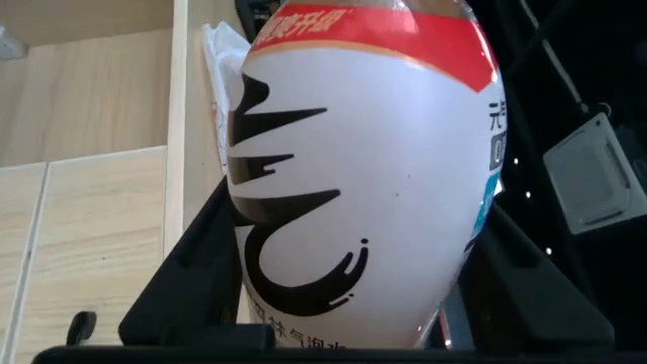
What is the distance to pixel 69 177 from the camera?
359 mm

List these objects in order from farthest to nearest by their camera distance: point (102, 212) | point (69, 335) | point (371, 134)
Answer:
point (102, 212) → point (69, 335) → point (371, 134)

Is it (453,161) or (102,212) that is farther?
(102,212)

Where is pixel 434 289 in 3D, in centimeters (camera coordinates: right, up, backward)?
(2.7, -2.6, -7.8)

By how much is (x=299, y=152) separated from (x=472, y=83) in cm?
3.9

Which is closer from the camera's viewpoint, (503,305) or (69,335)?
(503,305)

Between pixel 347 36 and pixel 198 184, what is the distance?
351 millimetres

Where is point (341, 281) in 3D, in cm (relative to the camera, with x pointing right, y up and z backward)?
(0.5, -2.3, -7.4)

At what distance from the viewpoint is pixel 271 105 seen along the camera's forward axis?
0.229 feet

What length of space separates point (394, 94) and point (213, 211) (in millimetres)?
62

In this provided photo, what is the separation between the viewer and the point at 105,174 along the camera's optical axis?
354 mm

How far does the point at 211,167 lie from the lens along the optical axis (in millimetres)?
437

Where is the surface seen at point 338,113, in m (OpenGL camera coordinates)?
(0.004, 0.013, -0.065)

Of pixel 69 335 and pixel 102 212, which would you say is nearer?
pixel 69 335

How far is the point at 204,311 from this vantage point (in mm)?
69

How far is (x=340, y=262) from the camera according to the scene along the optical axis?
0.073 meters

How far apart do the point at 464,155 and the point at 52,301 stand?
1.274 feet

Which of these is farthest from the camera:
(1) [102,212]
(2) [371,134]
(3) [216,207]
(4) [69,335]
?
(1) [102,212]

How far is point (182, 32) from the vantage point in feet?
1.361

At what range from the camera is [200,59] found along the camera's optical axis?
0.453m

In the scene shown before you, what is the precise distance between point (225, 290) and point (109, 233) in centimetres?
30.8

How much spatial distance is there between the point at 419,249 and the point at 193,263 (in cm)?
5.4

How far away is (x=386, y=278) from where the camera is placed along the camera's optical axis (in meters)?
0.074
